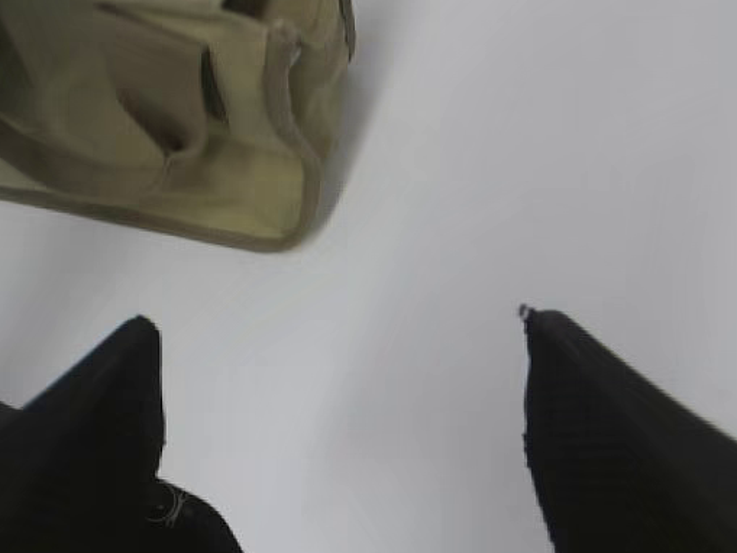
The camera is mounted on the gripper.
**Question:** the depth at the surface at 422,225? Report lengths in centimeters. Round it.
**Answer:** Roughly 45 centimeters.

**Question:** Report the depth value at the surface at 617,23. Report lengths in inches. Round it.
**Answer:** Roughly 18 inches.

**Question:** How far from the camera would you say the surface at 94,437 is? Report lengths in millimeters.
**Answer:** Roughly 92 millimeters.

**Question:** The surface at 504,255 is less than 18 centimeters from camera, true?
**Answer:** No.

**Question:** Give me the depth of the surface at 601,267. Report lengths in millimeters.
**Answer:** Roughly 438 millimeters.

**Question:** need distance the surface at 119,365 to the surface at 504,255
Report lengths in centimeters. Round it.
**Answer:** Roughly 36 centimeters.

